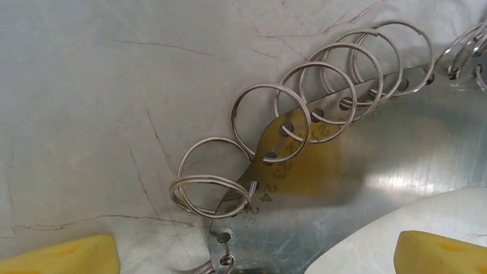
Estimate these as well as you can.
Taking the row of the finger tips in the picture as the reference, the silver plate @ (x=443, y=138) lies above it.
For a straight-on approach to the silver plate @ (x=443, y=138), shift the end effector 7 centimeters to the right and 2 centimeters up.
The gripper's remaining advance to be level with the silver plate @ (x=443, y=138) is 3 centimeters.
